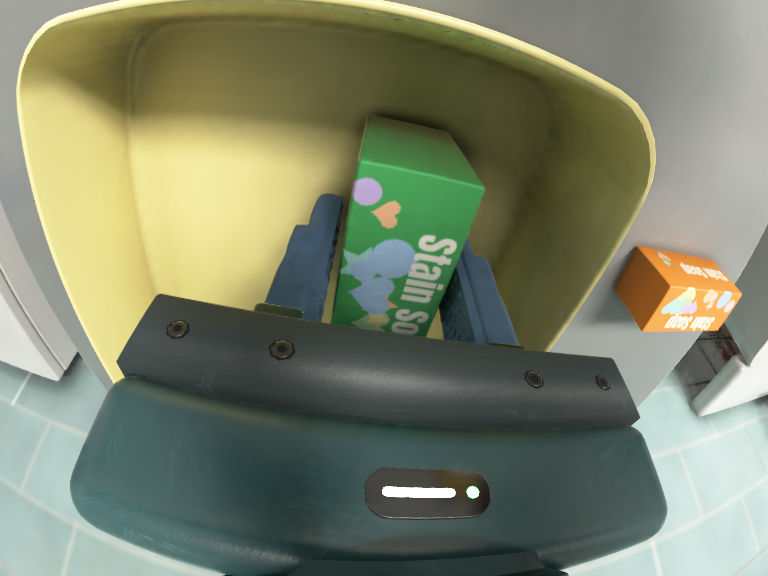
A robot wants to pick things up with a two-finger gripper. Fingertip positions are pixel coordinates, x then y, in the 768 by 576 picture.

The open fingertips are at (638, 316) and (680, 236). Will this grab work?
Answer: Yes

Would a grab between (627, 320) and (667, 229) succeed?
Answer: Yes

